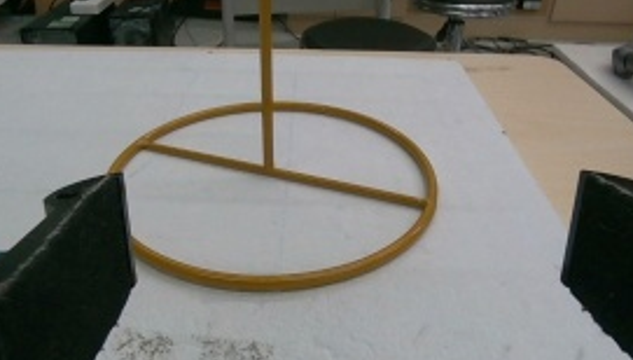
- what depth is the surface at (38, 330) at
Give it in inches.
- 2.6 inches
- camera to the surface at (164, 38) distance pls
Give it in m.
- 1.779 metres
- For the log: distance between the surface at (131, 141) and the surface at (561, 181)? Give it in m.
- 0.242 metres
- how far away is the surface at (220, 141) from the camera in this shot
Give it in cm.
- 28.0 centimetres
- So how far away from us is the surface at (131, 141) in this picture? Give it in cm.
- 27.8 centimetres
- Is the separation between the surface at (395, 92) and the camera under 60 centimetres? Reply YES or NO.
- YES
